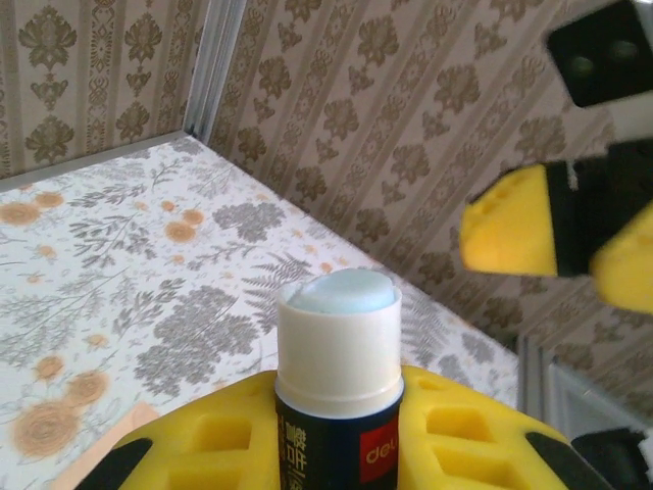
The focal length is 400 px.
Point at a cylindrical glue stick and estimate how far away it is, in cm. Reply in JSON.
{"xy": [339, 388], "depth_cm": 6.4}
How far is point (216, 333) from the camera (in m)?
0.456
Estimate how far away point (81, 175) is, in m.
0.548
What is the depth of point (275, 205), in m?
0.690
